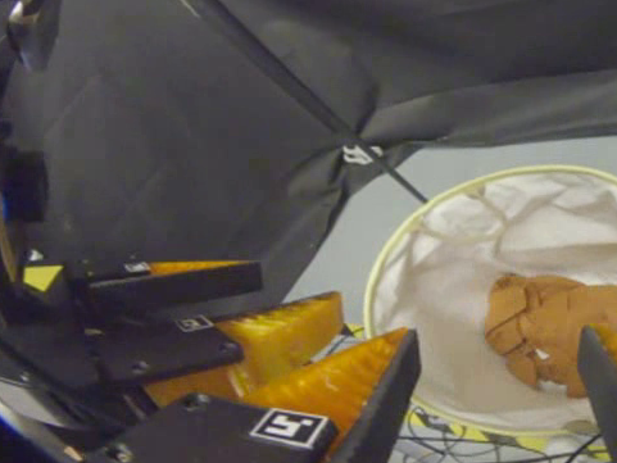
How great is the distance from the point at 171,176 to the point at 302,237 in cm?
56.4

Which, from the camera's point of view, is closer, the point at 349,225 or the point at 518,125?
the point at 518,125

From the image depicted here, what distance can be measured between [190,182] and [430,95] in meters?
0.77

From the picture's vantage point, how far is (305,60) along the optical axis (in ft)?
2.55

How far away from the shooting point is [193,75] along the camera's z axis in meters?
0.82

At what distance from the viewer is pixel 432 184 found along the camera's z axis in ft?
3.48

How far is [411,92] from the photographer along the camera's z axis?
848 mm

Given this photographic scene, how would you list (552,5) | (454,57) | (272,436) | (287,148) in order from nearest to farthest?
1. (272,436)
2. (552,5)
3. (454,57)
4. (287,148)

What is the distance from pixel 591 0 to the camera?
47.2 centimetres

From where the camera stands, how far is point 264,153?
1.07 m

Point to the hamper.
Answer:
(457,235)

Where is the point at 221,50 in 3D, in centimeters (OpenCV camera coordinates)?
(-25.3, -42.7, 75.6)

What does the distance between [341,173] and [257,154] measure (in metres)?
0.27

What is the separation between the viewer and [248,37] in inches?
28.49

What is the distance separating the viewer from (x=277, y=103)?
0.90m

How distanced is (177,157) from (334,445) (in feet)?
3.62

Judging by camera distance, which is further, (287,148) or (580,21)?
(287,148)

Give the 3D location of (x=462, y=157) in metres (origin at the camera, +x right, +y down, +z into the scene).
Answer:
(0.424, -0.239, 1.009)
